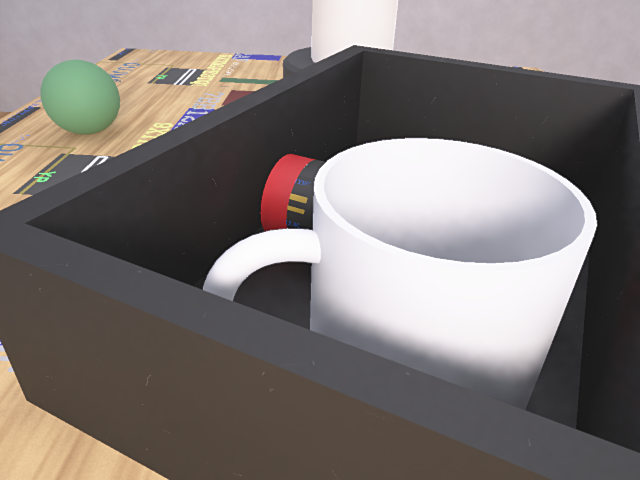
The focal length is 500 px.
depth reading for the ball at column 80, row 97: 371 mm
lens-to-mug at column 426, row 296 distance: 126 mm
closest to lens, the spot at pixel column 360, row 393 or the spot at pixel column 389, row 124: The spot at pixel column 360, row 393
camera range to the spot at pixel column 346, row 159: 174 mm
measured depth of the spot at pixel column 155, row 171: 199 mm
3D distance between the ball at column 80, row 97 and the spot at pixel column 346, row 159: 282 mm
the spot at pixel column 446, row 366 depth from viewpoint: 137 mm
